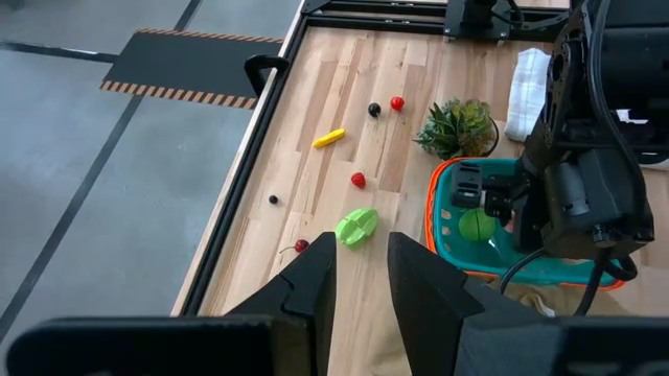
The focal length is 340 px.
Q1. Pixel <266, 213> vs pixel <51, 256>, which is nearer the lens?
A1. That would be pixel <266, 213>.

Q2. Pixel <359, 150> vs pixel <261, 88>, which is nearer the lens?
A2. That would be pixel <359, 150>.

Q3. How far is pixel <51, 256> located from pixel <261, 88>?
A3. Somewhere around 61.3 inches.

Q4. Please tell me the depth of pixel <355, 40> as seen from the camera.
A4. It's 29.1 inches away.

